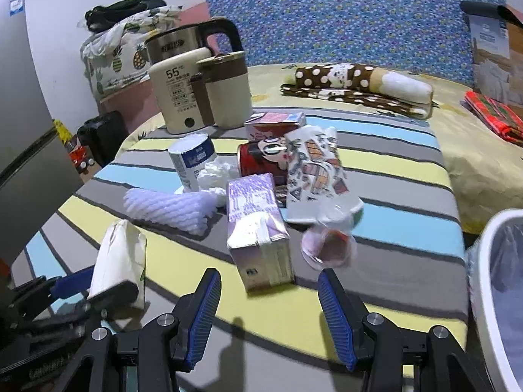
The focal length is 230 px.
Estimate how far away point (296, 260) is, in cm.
17.7
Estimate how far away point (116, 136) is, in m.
0.949
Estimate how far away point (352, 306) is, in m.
0.084
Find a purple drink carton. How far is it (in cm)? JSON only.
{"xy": [259, 237], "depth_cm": 13.2}
